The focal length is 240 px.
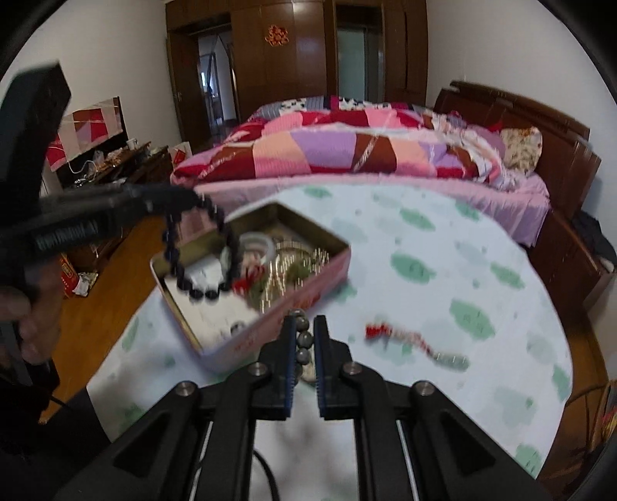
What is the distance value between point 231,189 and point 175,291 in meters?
0.660

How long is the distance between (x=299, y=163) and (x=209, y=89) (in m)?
3.959

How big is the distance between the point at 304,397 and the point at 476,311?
22.7 cm

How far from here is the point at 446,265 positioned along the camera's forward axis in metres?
0.290

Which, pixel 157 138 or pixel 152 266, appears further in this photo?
pixel 157 138

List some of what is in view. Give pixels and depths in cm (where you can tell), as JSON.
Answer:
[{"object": "red tassel", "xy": [249, 279], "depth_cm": 25.2}, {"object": "bracelet", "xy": [201, 251]}]

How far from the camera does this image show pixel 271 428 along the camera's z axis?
0.536 ft

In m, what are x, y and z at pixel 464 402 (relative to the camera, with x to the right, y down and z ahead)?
(0.159, 0.135, 0.158)

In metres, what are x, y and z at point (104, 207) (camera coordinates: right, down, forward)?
(-0.092, -0.026, 0.080)

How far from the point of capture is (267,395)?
0.070 m

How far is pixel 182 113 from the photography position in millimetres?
2577

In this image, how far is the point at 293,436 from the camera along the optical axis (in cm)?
15.8

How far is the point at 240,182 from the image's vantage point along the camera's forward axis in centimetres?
84.5

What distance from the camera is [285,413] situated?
66 millimetres

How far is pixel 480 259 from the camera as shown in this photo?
289 millimetres

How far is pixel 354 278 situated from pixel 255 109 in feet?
10.856

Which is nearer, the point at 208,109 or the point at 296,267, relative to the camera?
the point at 296,267

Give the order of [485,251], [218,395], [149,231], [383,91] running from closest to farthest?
[218,395], [485,251], [149,231], [383,91]
